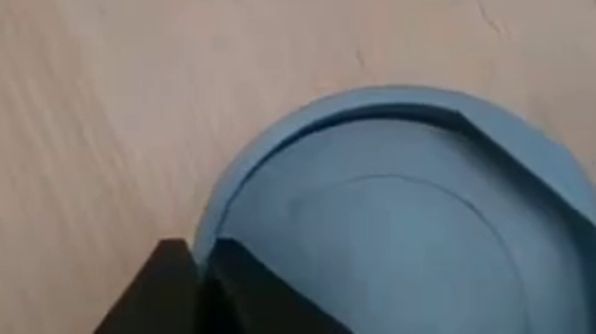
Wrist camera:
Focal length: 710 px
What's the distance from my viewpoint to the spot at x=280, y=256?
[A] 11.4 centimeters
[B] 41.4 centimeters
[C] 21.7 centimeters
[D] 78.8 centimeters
[A] 11.4 centimeters

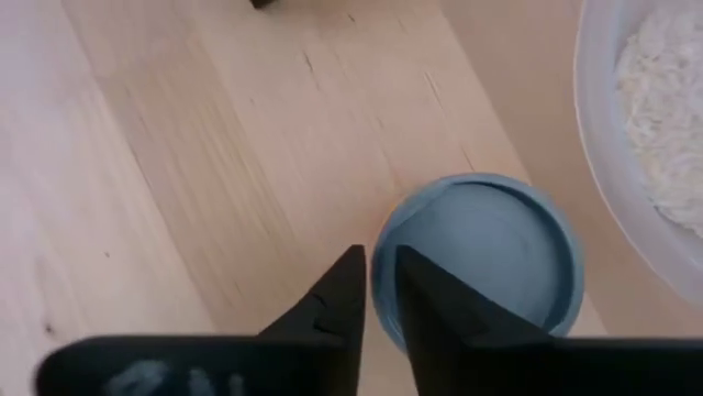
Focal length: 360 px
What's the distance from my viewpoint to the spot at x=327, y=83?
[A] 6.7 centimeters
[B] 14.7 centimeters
[B] 14.7 centimeters

